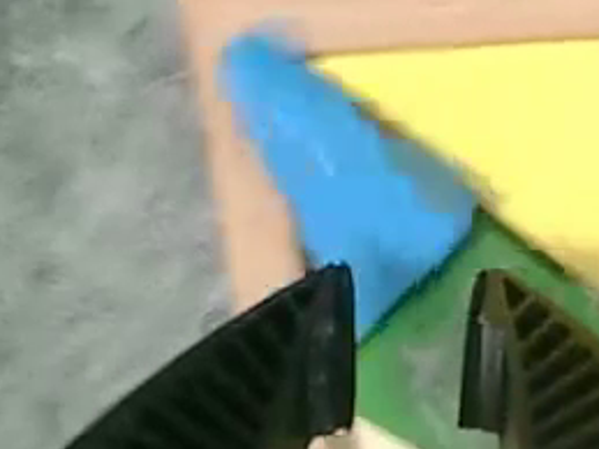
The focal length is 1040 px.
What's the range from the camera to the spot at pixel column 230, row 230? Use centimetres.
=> 13.9 cm.
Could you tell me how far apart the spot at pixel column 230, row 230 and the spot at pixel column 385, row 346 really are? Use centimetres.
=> 2.8 cm.
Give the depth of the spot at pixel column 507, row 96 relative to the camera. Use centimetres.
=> 12.4 cm.
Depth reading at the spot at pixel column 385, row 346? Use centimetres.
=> 14.8 cm.
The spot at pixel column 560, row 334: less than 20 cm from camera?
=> Yep.
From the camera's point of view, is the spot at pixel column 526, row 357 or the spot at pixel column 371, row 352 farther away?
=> The spot at pixel column 371, row 352.
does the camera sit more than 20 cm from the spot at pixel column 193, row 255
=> Nope.
